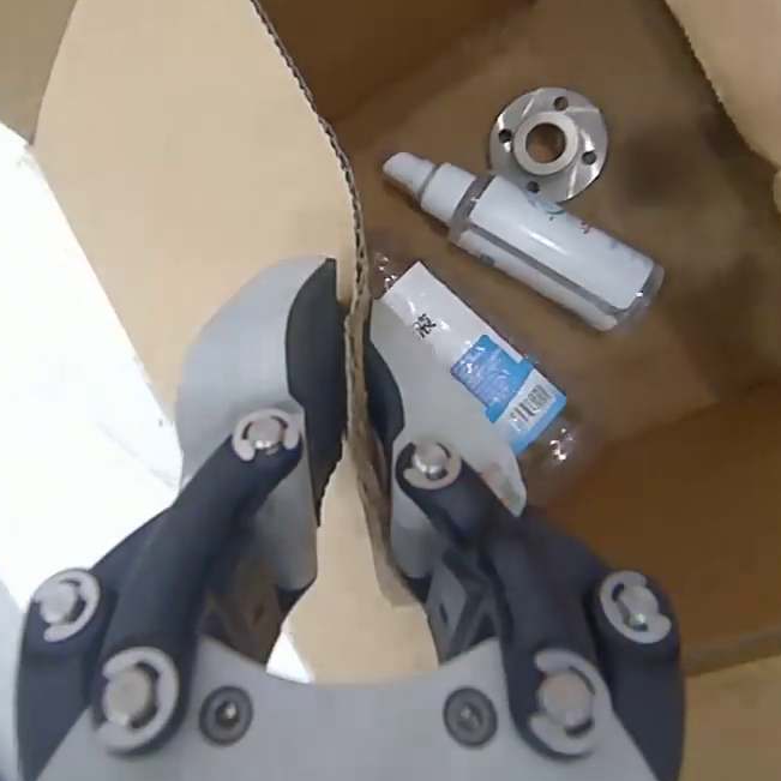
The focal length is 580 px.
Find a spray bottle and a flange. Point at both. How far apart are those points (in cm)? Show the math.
Spray bottle: pixel (530, 244), depth ≈ 26.6 cm
Flange: pixel (547, 144), depth ≈ 26.9 cm
Offset in the image plane ≈ 4.8 cm
Depth offset = 26.9 - 26.6 = 0.3 cm
Straight-line distance = √(offset in the image plane² + depth offset²) = √(4.8² + 0.3²) = 4.8 cm
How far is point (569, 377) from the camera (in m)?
0.293
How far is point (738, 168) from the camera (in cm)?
25.8
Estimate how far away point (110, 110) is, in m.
0.167
